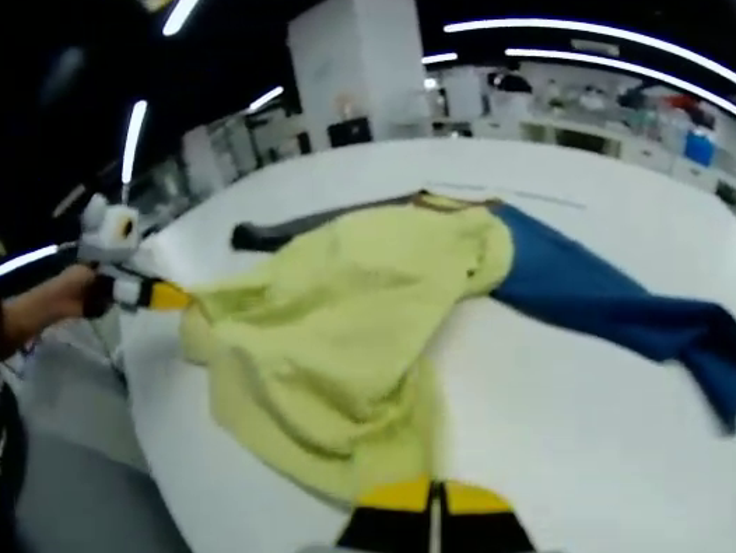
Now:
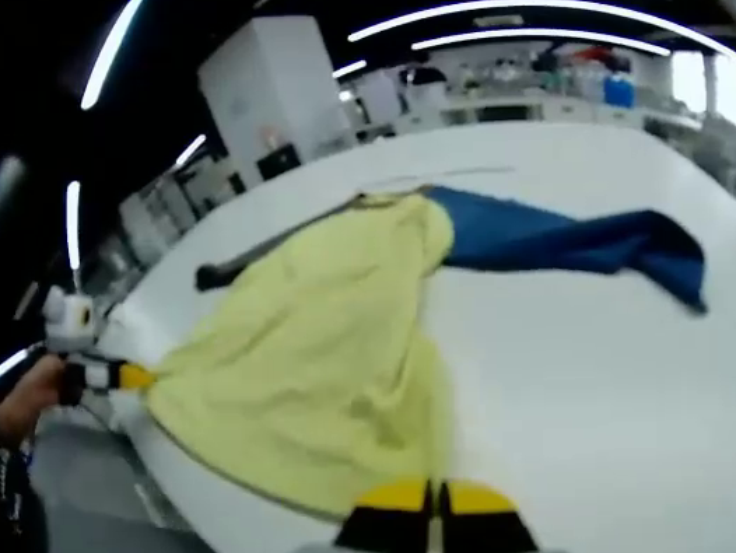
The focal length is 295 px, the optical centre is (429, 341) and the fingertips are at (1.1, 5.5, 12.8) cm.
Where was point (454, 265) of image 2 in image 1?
[499, 299]
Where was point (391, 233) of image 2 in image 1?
[446, 242]
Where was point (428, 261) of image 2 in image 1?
[475, 285]
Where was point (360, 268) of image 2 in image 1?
[402, 270]
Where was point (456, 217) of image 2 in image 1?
[519, 247]
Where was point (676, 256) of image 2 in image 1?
[727, 364]
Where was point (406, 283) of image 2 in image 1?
[443, 301]
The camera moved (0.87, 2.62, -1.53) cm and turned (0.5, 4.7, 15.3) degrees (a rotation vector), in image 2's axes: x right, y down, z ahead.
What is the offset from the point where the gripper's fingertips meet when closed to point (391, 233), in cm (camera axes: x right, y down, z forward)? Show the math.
In image 1: (446, 242)
Lens distortion: too large to triangulate
Depth by eye ≈ 29.0 cm
Right of the camera ≈ -4.0 cm
Down from the camera ≈ -11.2 cm
Offset = (right, down, depth) - fingertips = (-4.0, -11.2, 29.0) - (1.1, 5.5, 12.8) = (-5.1, -16.7, 16.2) cm
Would the fingertips close on that exact spot? no
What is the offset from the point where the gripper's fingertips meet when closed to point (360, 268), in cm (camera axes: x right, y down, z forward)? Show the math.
In image 1: (402, 270)
Lens distortion: too large to triangulate
Depth by eye ≈ 24.9 cm
Right of the camera ≈ -6.1 cm
Down from the camera ≈ -6.4 cm
Offset = (right, down, depth) - fingertips = (-6.1, -6.4, 24.9) - (1.1, 5.5, 12.8) = (-7.2, -11.9, 12.1) cm
Would the fingertips close on that exact spot? no
